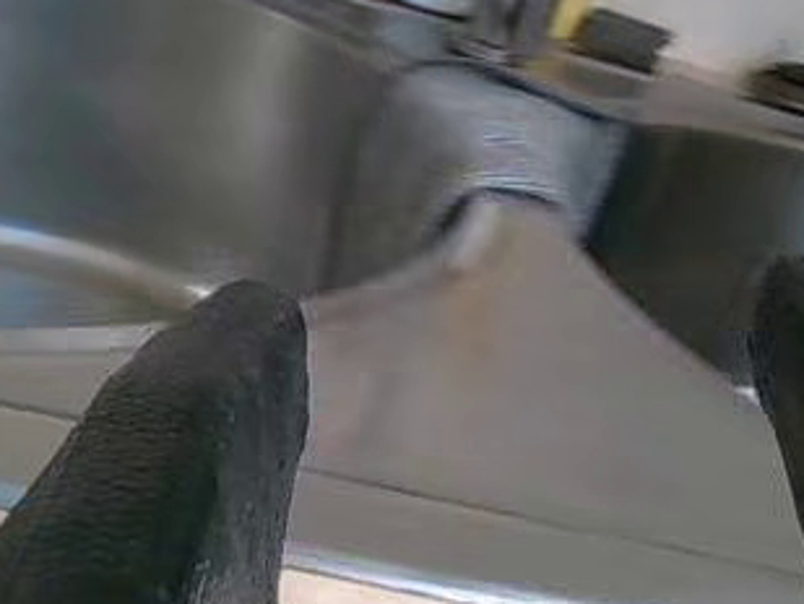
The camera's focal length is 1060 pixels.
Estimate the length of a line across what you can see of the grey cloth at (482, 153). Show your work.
True size ≈ 12.7 cm
Edge pixels: (350, 181), (620, 125)
Apparent size = √((620 − 350)² + (181 − 125)²) = 276 px
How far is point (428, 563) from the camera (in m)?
0.167
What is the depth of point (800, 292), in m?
0.095
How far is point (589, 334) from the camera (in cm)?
27.8
